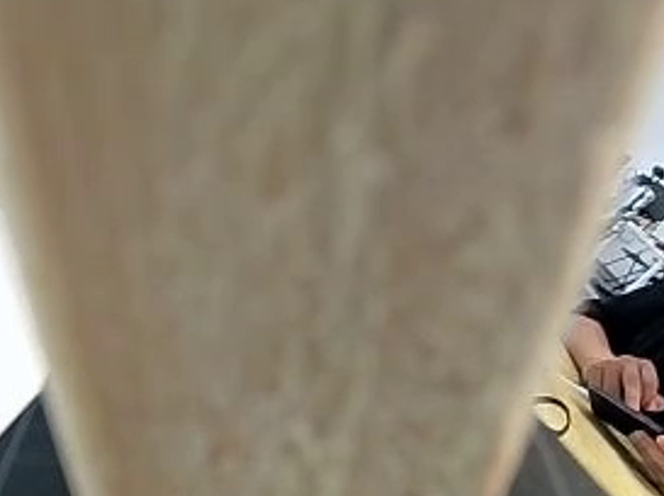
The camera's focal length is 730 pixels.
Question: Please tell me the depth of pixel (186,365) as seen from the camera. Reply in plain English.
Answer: 1.8in.

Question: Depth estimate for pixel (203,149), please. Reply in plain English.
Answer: Roughly 1.5in.

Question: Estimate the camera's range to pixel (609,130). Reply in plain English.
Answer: Close to 1.6in.

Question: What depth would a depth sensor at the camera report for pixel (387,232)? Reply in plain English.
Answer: Its depth is about 1.6in.

